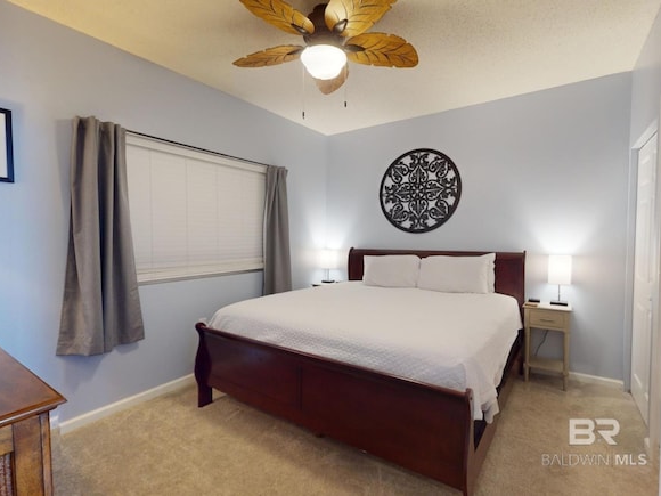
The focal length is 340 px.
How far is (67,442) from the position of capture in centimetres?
211

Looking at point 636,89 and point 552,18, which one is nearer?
point 552,18

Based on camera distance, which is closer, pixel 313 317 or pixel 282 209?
pixel 313 317

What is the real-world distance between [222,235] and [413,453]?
8.07 feet

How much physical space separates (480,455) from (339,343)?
0.87 meters

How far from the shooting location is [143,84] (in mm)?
2619

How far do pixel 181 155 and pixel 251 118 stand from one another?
938 mm

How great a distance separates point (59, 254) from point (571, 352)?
4.18 metres

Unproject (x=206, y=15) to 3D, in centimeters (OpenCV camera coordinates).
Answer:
(-77, -145, 213)

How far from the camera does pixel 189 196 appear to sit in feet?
9.89

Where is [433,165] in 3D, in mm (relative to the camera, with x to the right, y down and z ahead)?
(1137, -907, 3838)

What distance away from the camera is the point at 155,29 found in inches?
88.8

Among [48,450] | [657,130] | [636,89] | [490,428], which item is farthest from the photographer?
[636,89]

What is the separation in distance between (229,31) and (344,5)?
1051mm

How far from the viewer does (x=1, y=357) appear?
1156 mm

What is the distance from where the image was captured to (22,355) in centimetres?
205

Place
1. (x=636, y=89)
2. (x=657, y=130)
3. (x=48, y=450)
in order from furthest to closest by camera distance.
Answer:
1. (x=636, y=89)
2. (x=657, y=130)
3. (x=48, y=450)

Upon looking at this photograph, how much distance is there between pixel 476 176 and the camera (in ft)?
11.9

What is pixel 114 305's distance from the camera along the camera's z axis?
7.92ft

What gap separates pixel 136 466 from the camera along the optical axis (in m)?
1.90

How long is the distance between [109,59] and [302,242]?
2595mm

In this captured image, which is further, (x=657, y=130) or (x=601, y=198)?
(x=601, y=198)

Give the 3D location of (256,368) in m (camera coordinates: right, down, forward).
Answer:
(-0.49, 0.80, 2.26)
